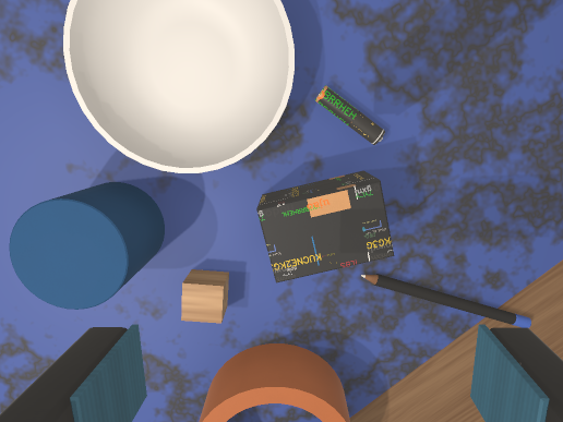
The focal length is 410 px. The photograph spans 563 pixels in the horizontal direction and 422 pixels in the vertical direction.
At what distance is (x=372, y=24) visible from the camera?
9.24 inches

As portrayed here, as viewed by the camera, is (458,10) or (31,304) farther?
(31,304)

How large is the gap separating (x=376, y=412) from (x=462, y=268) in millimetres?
121

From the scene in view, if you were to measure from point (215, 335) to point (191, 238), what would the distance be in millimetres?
69

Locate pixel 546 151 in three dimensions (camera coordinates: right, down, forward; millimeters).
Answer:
(163, -37, 246)

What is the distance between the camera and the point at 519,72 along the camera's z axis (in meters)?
0.238

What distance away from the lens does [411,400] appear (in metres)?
0.283

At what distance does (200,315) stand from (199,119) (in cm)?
11.6

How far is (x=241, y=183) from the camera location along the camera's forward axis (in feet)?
0.833

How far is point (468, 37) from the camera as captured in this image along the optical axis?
0.235 metres

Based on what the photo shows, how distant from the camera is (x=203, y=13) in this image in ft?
0.760

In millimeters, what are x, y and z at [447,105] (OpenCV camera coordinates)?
(99, -63, 242)

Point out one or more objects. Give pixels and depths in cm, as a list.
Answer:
- box [325,226]: 20.8 cm
- block [204,296]: 24.3 cm
- battery [350,116]: 23.4 cm
- cylinder [85,243]: 19.9 cm
- bowl [179,62]: 23.7 cm
- pen [448,300]: 25.9 cm

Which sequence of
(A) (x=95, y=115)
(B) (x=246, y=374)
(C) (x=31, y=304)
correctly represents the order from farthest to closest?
(C) (x=31, y=304) > (B) (x=246, y=374) > (A) (x=95, y=115)

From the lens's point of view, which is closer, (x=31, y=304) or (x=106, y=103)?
(x=106, y=103)

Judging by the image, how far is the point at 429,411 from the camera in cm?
28.5

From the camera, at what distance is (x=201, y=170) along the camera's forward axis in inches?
8.79

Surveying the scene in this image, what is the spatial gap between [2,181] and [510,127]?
308mm
